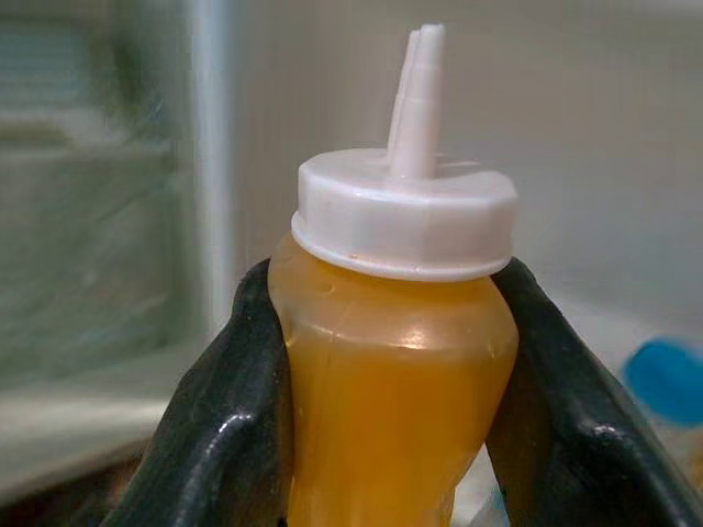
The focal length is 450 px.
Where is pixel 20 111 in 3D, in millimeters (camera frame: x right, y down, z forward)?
(-193, -86, 256)

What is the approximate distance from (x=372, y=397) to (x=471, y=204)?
2.9cm

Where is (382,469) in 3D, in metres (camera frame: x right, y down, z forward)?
(0.005, 0.032, 0.067)

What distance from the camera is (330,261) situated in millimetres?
61

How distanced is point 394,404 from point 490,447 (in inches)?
1.11

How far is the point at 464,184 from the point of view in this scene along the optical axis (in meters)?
0.062

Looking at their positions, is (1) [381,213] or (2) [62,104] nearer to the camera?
(1) [381,213]

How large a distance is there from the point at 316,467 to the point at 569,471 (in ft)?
0.120

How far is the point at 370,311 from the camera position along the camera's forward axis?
0.059 meters

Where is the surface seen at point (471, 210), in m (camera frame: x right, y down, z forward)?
(0.016, -0.006, 0.058)

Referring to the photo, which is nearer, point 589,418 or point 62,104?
point 589,418

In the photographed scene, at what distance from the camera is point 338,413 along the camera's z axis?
0.205ft

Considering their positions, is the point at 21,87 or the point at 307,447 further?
the point at 21,87

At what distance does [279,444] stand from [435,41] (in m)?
0.060

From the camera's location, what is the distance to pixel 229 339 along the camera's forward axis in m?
0.064

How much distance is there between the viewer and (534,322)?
67 millimetres

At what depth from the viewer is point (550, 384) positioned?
58mm

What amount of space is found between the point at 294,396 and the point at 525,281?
0.044 m

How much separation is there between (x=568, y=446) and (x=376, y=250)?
3.6 cm

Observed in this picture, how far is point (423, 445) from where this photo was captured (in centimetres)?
6.4

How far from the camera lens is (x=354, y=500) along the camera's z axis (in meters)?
0.071
